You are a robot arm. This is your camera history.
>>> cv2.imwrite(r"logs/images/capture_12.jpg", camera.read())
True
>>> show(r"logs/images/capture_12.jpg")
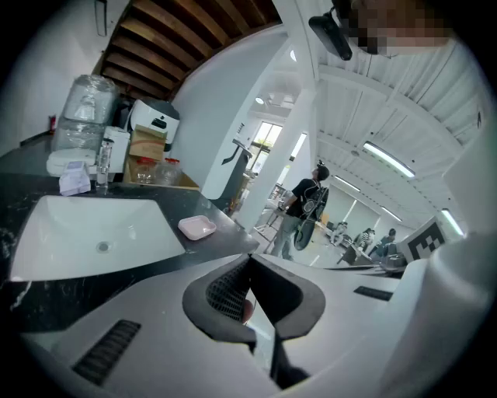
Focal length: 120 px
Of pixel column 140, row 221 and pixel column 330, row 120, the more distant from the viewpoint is pixel column 330, row 120.
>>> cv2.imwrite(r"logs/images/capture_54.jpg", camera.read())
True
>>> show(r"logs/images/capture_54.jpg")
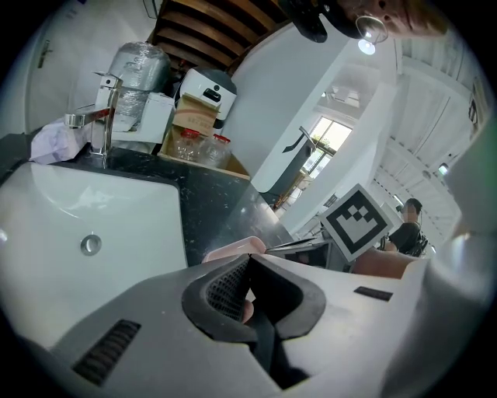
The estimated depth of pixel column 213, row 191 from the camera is 30.1 centimetres.
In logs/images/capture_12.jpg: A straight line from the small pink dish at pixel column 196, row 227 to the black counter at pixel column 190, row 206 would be 17.4 centimetres long.
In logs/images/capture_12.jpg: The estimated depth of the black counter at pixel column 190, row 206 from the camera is 55.0 centimetres.
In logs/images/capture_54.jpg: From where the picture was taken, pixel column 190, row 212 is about 21.2 centimetres away.
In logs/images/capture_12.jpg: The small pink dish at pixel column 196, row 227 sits 42.0 centimetres from the camera.
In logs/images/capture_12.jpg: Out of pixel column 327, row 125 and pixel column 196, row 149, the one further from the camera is pixel column 327, row 125.
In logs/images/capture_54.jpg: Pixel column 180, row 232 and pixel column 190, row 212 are 4.6 centimetres apart.
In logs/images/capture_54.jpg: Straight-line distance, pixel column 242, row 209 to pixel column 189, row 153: 71.4 centimetres.
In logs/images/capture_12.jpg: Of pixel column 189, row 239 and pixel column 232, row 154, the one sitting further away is pixel column 232, row 154.
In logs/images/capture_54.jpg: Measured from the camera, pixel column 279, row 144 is 71.2 centimetres away.
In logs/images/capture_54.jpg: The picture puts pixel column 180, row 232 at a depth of 17.6 centimetres.
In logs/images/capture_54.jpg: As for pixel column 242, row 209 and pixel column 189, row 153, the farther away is pixel column 189, row 153.
